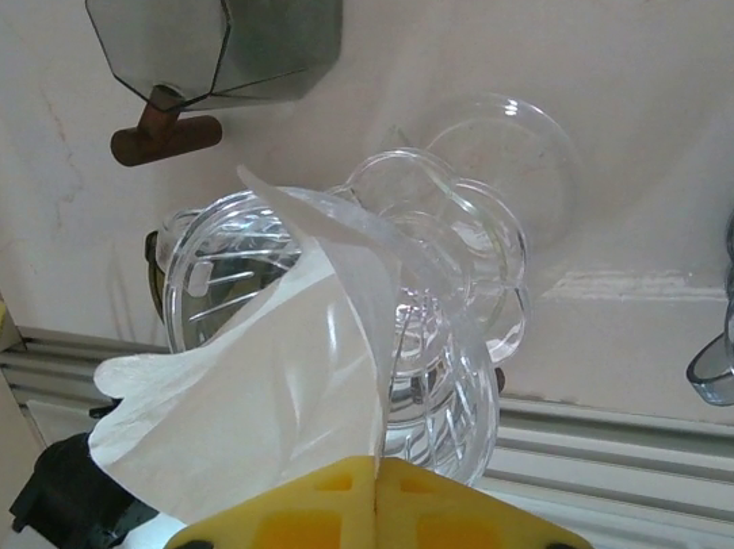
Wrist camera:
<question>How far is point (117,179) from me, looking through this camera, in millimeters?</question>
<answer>429 mm.</answer>
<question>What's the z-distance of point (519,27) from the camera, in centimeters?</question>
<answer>26.0 cm.</answer>
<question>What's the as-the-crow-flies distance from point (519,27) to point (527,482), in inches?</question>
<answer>11.2 in.</answer>
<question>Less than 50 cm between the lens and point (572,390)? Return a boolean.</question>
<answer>True</answer>
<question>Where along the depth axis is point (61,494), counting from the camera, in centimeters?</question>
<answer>38.4 cm.</answer>
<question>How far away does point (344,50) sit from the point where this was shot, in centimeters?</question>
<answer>30.4 cm.</answer>
